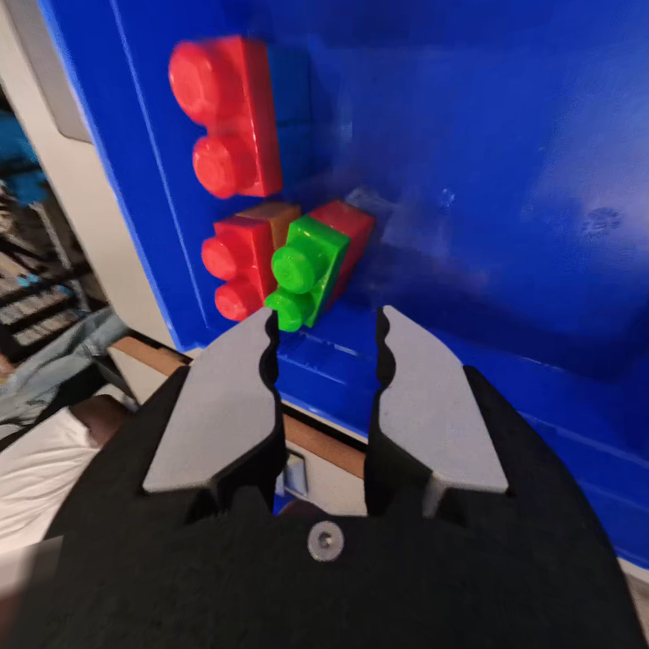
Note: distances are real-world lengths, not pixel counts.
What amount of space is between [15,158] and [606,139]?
200.9 centimetres

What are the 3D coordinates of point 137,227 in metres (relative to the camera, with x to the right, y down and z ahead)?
(-0.102, -0.052, 0.167)

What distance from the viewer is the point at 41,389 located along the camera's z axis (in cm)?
82.7

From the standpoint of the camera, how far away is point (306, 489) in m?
0.445

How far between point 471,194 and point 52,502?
3.101 ft

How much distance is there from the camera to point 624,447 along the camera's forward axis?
15.7cm

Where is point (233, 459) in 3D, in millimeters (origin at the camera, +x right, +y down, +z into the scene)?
(-20, 29, 65)

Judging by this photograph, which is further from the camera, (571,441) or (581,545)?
(571,441)

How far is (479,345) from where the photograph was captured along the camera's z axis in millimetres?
213

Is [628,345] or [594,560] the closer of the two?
[594,560]

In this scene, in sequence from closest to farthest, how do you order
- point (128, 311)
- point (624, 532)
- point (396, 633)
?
point (396, 633) < point (624, 532) < point (128, 311)

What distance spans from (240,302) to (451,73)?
16.4 centimetres

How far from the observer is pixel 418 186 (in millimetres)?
180

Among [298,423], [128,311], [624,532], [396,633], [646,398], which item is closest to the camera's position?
[396,633]

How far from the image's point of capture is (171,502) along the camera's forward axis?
0.058 metres

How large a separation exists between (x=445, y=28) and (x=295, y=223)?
110 millimetres

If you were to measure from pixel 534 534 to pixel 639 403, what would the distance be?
177mm

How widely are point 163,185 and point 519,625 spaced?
211 mm

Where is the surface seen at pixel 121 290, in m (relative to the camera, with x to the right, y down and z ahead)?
(-0.292, -0.048, 0.441)

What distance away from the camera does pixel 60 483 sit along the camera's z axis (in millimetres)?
671

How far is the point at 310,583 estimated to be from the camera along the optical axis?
0.142ft

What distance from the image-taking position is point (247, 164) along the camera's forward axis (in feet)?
0.503

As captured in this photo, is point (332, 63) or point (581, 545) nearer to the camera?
point (581, 545)
